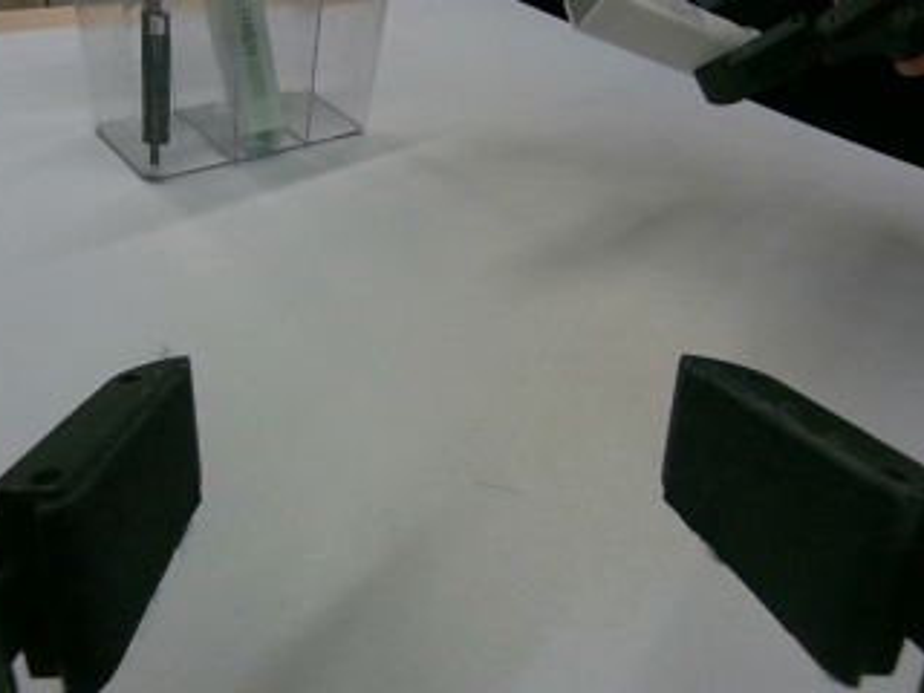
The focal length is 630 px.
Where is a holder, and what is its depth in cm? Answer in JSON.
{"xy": [229, 79], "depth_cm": 26.3}
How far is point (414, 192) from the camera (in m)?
0.304
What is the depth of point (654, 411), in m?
0.221
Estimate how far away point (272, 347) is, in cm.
21.1
